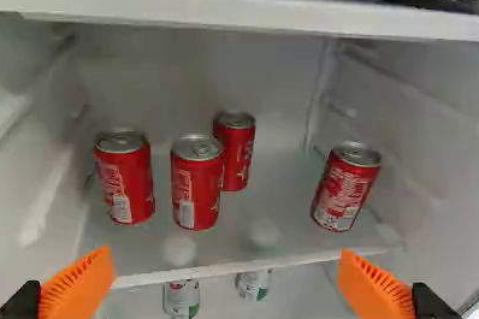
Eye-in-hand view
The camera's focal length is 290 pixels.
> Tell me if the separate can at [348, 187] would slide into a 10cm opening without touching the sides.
yes
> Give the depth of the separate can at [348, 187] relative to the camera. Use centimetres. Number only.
32.3
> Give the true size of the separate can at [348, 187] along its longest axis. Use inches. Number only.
4.4
